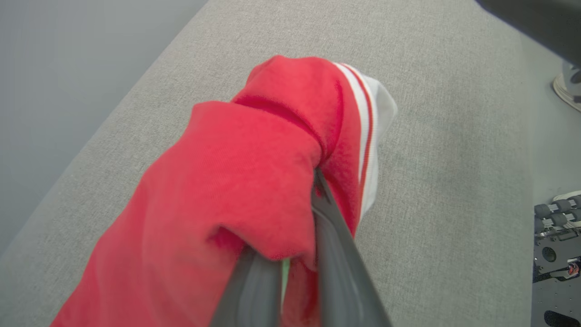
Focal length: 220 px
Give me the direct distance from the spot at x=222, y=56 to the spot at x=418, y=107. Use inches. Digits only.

10.0

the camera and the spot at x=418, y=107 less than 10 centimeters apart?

No

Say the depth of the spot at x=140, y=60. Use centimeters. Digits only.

45.8

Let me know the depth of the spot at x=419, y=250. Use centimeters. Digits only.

18.4

